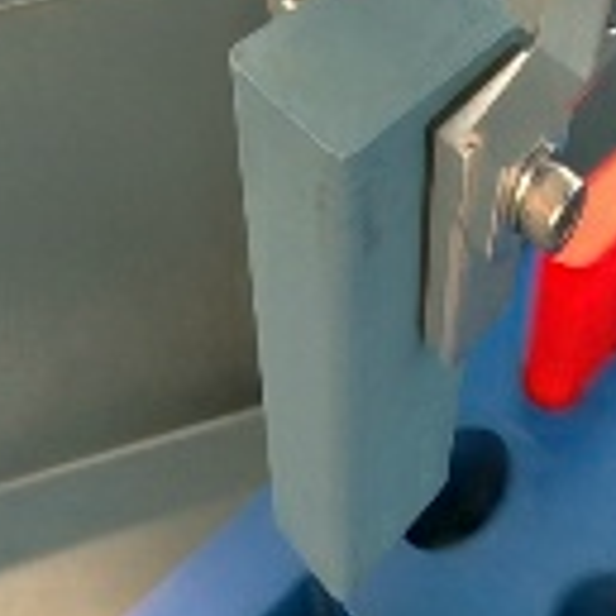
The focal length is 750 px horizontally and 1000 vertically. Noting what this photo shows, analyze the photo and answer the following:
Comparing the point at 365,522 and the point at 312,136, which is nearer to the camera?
the point at 312,136

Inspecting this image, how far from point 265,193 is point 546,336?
0.151 m

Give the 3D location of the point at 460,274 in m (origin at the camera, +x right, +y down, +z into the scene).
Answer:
(0.026, -0.004, 0.126)

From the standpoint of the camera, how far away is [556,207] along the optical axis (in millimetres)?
108

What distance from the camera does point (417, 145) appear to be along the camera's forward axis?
114 millimetres

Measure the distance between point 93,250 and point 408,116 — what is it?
22.3 centimetres

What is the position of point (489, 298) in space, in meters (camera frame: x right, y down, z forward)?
(0.033, -0.001, 0.134)

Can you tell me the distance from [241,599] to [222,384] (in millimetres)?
113

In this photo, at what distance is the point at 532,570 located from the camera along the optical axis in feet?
0.739

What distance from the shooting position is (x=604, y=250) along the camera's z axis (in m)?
0.228

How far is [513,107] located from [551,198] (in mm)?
11

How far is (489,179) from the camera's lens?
0.111 m

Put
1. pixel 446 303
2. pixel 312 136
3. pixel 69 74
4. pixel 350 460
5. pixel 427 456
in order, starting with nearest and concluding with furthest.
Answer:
pixel 312 136, pixel 446 303, pixel 350 460, pixel 427 456, pixel 69 74

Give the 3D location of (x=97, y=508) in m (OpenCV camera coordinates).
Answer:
(-0.089, 0.065, 0.322)

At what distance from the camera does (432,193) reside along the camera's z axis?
12.0 cm

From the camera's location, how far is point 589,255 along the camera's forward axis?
227 millimetres

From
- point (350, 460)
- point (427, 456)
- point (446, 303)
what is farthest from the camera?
point (427, 456)

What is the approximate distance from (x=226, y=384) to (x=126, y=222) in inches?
2.74

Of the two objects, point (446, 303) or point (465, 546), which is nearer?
point (446, 303)

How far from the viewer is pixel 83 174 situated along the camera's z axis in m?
0.297

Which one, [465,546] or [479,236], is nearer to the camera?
[479,236]

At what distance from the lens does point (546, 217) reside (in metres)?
0.109

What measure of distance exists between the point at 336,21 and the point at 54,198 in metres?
0.205
